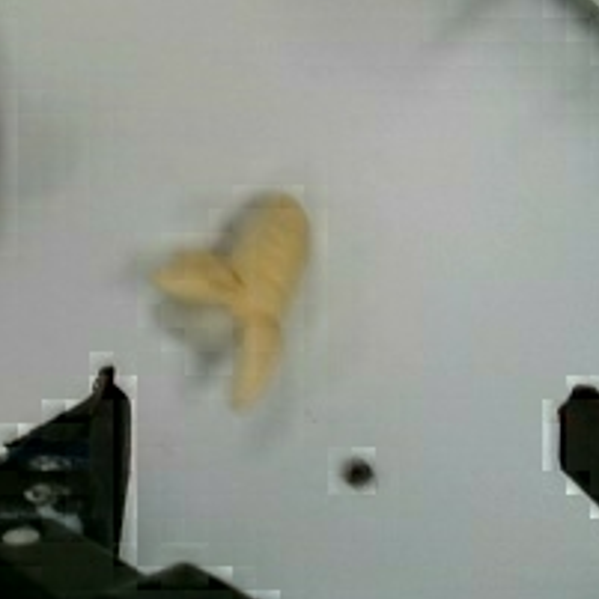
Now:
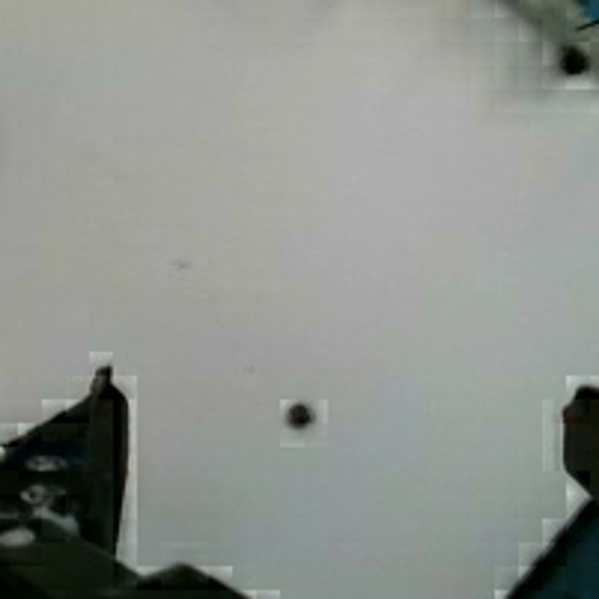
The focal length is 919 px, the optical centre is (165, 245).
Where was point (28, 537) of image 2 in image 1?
on the gripper
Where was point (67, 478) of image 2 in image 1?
on the gripper
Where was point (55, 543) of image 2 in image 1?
on the gripper
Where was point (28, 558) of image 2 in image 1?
on the gripper
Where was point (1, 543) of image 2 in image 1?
on the gripper
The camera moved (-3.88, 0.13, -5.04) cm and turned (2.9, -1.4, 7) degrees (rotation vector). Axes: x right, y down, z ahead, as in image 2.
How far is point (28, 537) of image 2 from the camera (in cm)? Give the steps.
In image 1: it moves with the camera, so can't triangulate
Depth by eye ~ 9.8 cm
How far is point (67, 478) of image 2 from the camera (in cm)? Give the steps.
In image 1: it moves with the camera, so can't triangulate
Depth by eye ~ 11.8 cm
